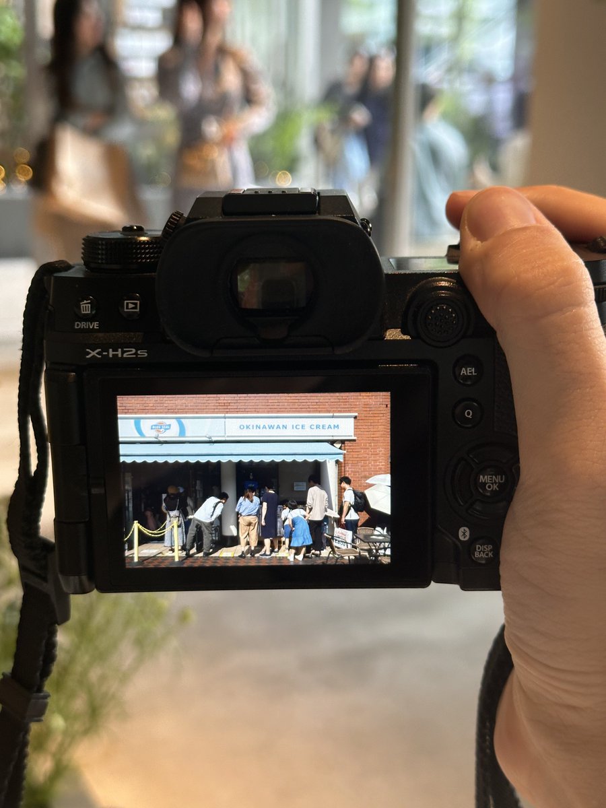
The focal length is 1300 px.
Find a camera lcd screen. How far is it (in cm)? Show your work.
Location: (269, 479)
Edge pixels: (106, 486), (429, 474)
Apparent span = sqrt((429 - 106)^2 + (486 - 474)^2) = 323 px
Actual span ≈ 7.3 cm
Depth = focal length * actual span / apparent span = 1300 * 7.3 / 323 = 29.4 cm
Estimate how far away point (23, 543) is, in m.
0.306
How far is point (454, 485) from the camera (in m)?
0.299
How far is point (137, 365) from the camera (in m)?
0.289
